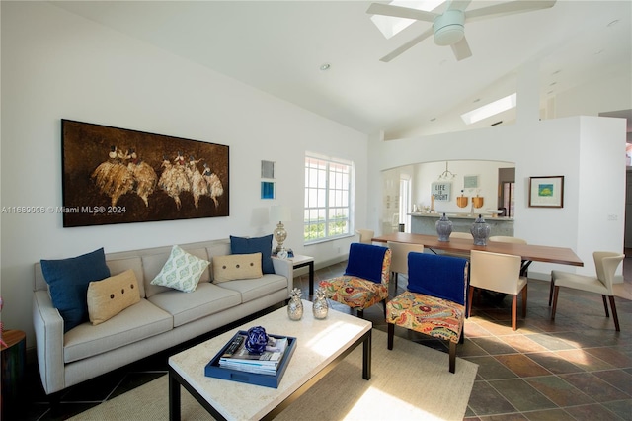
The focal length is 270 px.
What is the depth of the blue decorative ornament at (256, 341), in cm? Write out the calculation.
Endpoints: (256, 326), (256, 354)
Physical size: about 16.7 cm
Size in pixels = 354 - 326 = 28 px
Distance = focal length * physical size / size in pixels = 270 * 16.7 / 28 = 161.0 cm
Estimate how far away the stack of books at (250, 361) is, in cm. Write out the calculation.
Endpoints: (225, 350), (283, 356)
Physical size: about 32.3 cm
Size in pixels = sqrt((283 - 225)^2 + (356 - 350)^2) = 58 px
Distance = focal length * physical size / size in pixels = 270 * 32.3 / 58 = 150.4 cm
